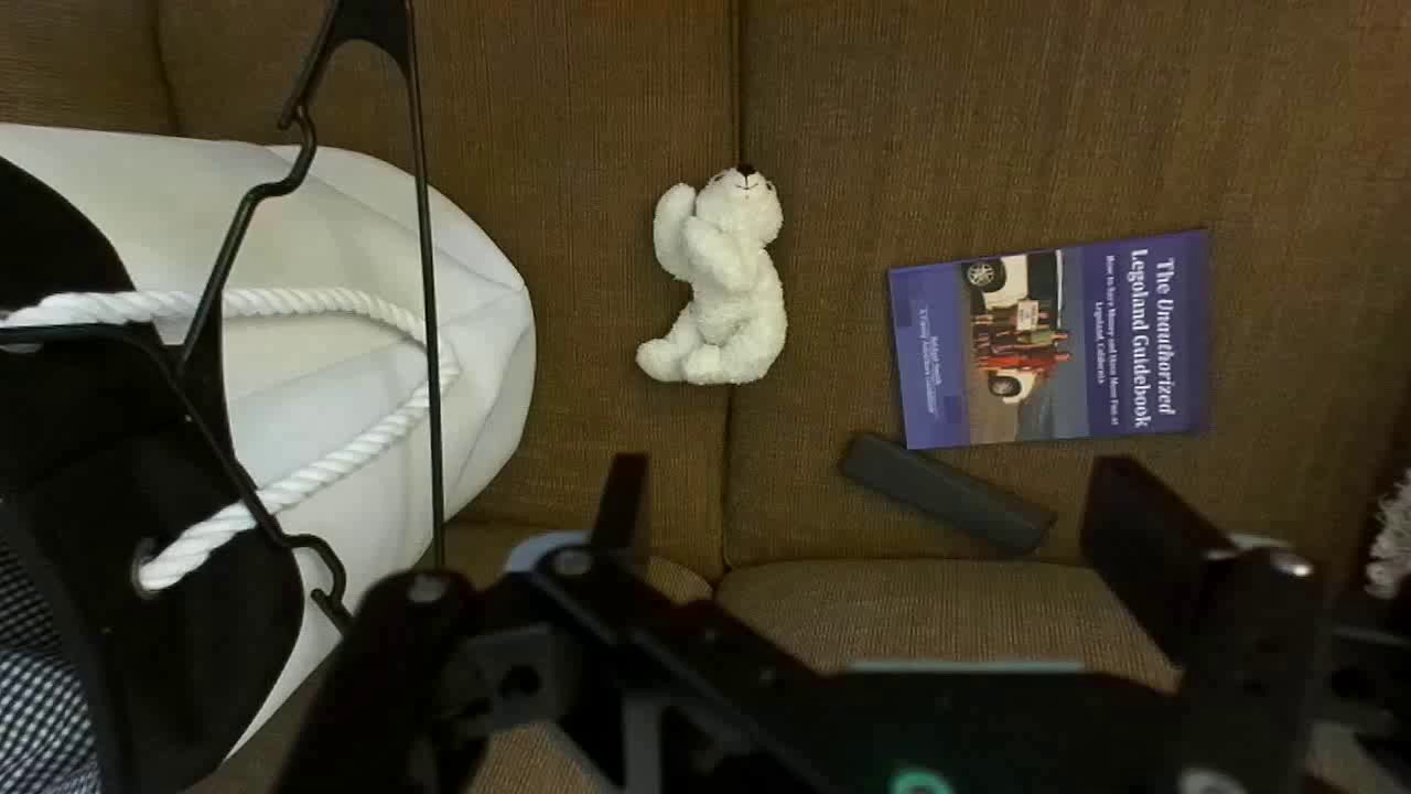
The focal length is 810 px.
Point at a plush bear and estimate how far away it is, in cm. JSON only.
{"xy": [729, 293], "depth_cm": 63.5}
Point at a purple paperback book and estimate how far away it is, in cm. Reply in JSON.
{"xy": [1102, 353], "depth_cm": 62.6}
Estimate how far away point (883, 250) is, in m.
0.647
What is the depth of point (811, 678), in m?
0.086
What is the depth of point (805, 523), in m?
0.740
